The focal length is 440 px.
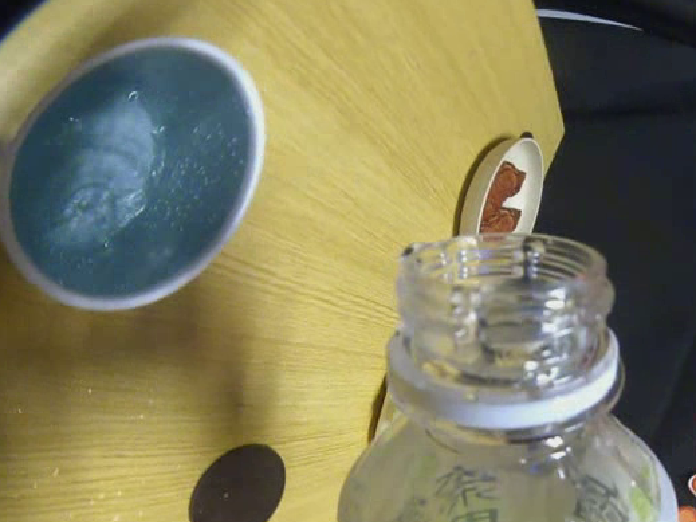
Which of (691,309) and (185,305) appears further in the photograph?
(691,309)

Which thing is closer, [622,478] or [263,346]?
[622,478]

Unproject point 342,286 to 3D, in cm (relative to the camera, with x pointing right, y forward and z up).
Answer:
(-0.4, 32.4, -2.1)

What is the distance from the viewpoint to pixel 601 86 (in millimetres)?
709

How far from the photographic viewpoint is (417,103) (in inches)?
13.21

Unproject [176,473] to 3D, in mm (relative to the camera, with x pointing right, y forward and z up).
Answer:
(-113, 219, -127)

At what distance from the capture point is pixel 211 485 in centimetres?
24.2

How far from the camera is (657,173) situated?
1.959 feet

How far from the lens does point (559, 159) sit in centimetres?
70.3

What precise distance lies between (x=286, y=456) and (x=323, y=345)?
0.10 m

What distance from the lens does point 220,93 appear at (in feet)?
0.36

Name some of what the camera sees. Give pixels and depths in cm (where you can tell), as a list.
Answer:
- round dark coaster (238,493): 26.2 cm
- white-rimmed cup (126,172)
- clear plastic bottle (507,471)

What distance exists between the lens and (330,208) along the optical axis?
0.29 m

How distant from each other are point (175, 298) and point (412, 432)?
166 mm

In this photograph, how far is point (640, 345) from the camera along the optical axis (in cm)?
49.3

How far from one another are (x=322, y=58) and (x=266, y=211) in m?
0.11

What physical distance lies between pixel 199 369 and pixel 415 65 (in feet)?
0.91

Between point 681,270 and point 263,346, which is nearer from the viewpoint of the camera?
point 263,346
